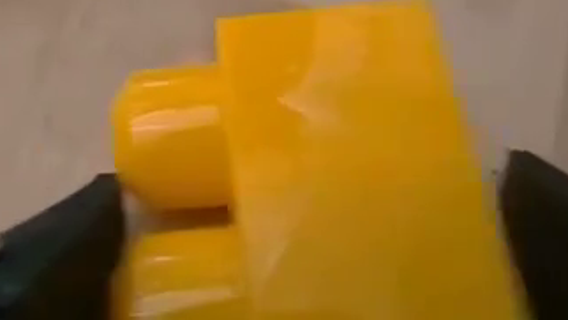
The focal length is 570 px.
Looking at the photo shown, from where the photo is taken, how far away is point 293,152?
0.278 ft

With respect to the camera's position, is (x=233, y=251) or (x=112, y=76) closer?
(x=233, y=251)

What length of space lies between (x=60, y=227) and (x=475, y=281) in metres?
0.06

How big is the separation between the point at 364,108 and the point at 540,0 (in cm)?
6.2

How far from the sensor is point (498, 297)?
8.0 centimetres

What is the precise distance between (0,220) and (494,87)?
9.9 centimetres

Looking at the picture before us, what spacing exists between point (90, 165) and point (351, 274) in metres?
0.06

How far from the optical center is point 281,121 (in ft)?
0.28

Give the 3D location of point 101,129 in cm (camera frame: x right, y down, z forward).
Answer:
(-3.7, -0.6, 11.1)

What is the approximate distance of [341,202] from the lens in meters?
0.08

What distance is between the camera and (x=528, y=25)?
0.404 ft

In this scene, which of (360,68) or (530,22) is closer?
(360,68)

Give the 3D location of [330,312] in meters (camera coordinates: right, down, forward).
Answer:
(0.006, 0.019, 0.077)

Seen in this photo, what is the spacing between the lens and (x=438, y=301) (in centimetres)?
7.9

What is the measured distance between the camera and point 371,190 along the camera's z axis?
0.271 ft

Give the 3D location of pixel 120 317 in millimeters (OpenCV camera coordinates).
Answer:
(-24, 23, 84)

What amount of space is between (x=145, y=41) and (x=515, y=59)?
0.249 feet

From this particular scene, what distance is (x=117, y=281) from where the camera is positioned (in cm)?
8.8

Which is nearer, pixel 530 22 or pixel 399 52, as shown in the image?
pixel 399 52

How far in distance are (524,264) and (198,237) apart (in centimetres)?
5.1

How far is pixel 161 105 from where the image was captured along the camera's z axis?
0.308 ft
